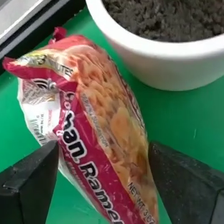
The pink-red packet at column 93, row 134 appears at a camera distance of 9 cm.
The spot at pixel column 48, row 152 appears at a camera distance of 9 cm.
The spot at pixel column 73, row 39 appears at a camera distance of 11 cm.
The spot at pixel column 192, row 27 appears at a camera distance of 9 cm.
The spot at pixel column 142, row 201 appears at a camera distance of 10 cm.
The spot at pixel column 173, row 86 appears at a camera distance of 14 cm.
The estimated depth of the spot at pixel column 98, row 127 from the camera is 9 cm.
